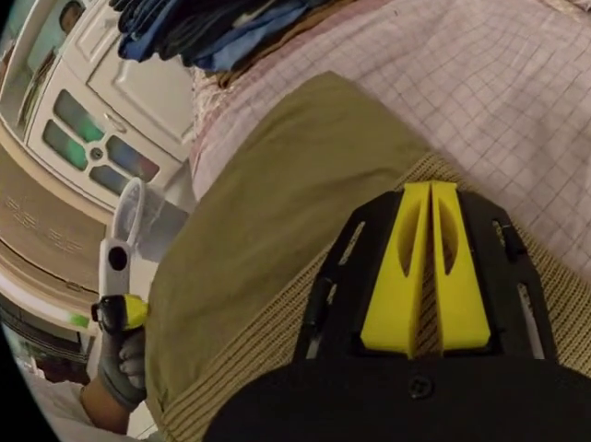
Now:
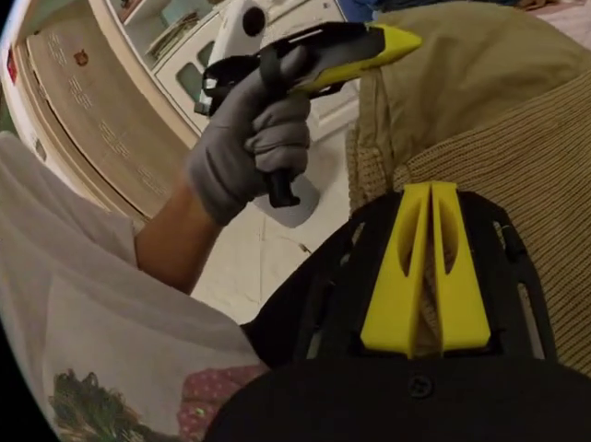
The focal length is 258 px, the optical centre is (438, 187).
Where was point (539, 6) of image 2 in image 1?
out of view
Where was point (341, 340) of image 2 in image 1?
on the gripper
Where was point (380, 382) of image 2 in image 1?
on the gripper
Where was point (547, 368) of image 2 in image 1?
on the gripper
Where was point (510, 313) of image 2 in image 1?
on the gripper
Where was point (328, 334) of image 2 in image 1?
on the gripper
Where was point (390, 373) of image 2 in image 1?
on the gripper
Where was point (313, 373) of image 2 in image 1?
on the gripper
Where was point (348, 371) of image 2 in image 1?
on the gripper
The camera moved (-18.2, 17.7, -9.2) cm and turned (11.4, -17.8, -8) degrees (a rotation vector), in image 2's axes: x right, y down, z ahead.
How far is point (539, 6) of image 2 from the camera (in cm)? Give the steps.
Same point in image 1: out of view, so can't triangulate
Depth by eye ≈ 48.8 cm
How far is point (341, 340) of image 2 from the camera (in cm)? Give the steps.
Same point in image 1: it moves with the camera, so can't triangulate
Depth by eye ≈ 5.7 cm
